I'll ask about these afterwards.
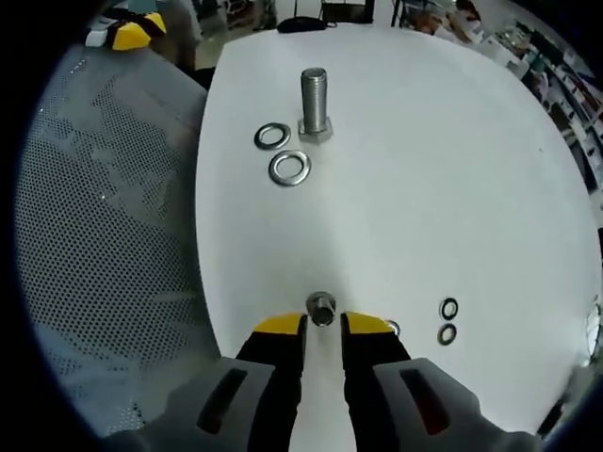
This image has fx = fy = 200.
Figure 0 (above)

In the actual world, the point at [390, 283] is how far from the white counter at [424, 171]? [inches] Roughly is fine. About 4 inches.
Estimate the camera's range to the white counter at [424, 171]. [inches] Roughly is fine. About 6 inches.
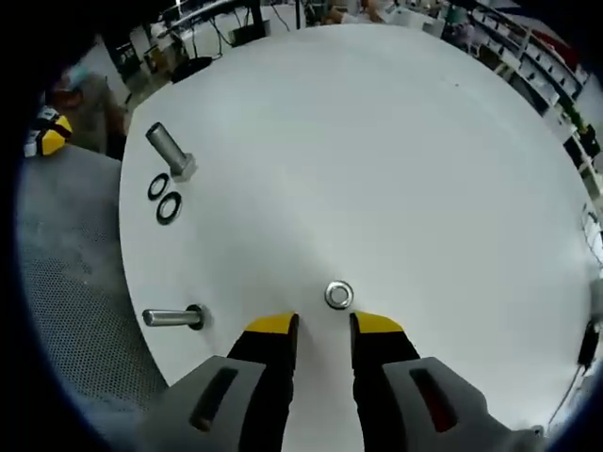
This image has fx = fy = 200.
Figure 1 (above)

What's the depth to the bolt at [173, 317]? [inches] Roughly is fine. About 3 inches.
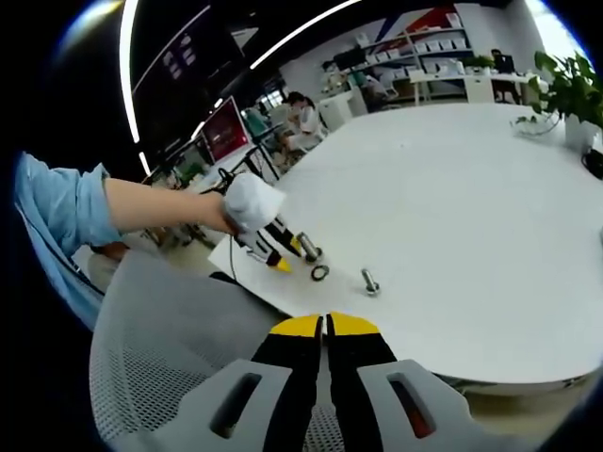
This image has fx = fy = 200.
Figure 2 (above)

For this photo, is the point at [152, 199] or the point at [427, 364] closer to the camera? The point at [427, 364].
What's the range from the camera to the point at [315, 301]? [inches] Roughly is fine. About 12 inches.
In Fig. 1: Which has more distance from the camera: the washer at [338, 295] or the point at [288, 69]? The point at [288, 69].
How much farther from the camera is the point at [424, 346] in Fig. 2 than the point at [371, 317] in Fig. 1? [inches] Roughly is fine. 4 inches.
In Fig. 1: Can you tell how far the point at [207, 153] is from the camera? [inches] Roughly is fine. About 7 inches.
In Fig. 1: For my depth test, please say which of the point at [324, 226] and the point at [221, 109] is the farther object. The point at [221, 109].
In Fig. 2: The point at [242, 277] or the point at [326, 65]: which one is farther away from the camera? The point at [326, 65].
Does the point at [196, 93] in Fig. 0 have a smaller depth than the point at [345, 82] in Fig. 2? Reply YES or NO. YES.
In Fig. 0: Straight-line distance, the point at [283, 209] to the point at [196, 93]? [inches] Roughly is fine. About 10 inches.
